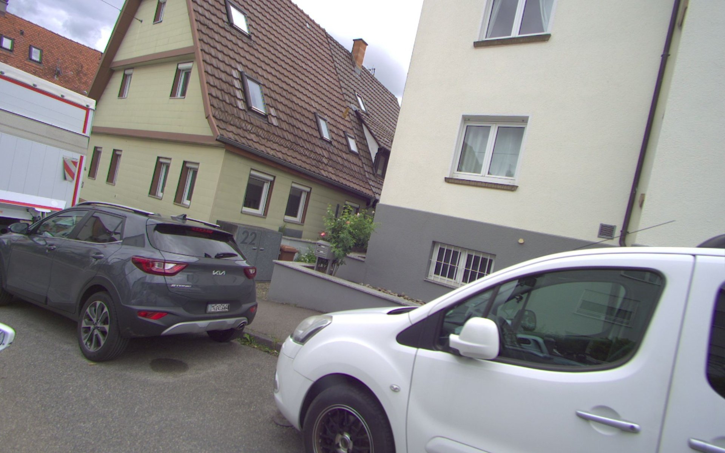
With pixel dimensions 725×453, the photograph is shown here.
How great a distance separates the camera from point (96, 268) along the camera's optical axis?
369cm

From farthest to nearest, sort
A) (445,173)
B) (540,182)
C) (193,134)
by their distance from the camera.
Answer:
(193,134) > (445,173) > (540,182)

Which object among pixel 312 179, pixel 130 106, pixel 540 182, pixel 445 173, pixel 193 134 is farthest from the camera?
pixel 130 106

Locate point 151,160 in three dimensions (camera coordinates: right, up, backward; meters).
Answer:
(-6.46, 2.24, -11.34)

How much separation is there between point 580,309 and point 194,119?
34.2 feet

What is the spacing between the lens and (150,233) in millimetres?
3785

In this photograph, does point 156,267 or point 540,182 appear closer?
point 156,267

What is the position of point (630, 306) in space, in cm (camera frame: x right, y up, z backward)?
(206, -52, -288)

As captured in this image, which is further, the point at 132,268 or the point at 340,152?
the point at 340,152

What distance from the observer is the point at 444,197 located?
8.02 meters

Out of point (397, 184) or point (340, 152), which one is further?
point (340, 152)

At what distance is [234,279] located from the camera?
169 inches

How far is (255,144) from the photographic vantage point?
981 centimetres

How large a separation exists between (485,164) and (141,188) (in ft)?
33.1

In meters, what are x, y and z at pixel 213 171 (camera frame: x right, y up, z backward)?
(-3.79, 1.57, -9.35)

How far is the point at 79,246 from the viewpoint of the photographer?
4066 mm

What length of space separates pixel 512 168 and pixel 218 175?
6844 millimetres

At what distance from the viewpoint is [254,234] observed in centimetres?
872

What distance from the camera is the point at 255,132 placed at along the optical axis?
9.99 m

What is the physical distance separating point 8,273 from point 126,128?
9.29m

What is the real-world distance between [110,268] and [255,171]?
667 centimetres

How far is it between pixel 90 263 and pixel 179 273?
983mm

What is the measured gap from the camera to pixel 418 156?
8.47m
